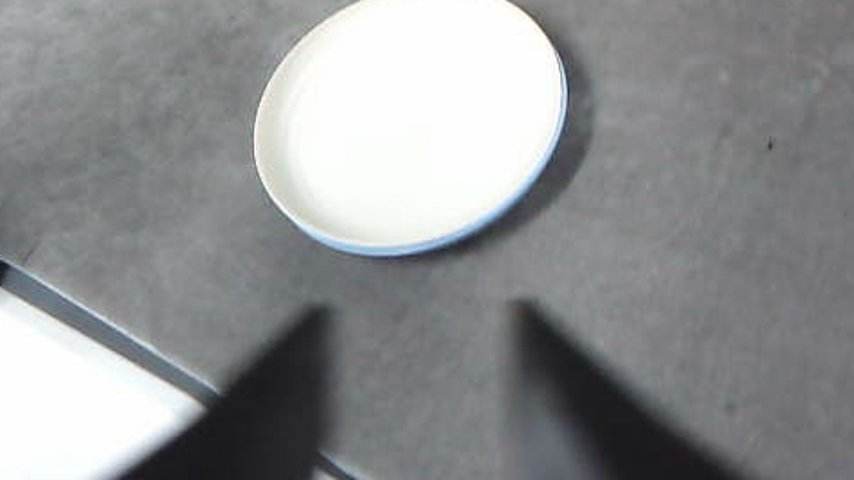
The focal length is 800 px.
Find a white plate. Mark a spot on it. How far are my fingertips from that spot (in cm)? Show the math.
Where the fingertips would meet: at (423, 327), depth: about 12.3 cm
White plate: at (409, 119), depth: about 53.3 cm
Forward = object depth - fingertip depth = 53.3 - 12.3 = 41.0 cm
Right of the fingertips: about -0.6 cm
Down from the fingertips: about -3.9 cm
Straight-line distance = sqrt(forward^2 + right^2 + down^2) = sqrt(41.0^2 + (-0.6)^2 + (-3.9)^2) = 41.2 cm
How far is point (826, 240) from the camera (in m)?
0.405
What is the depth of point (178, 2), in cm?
71.6
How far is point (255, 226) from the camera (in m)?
0.536
